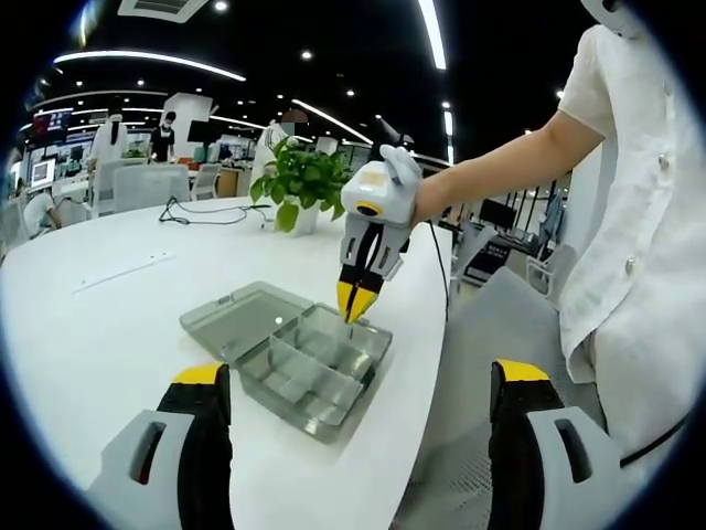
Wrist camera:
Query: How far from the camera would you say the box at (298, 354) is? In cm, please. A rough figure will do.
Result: 22
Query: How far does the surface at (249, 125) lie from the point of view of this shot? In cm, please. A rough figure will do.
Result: 448
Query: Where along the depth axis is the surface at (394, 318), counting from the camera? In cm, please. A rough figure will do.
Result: 41
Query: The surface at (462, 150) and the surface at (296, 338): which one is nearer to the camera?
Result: surface at (296, 338)
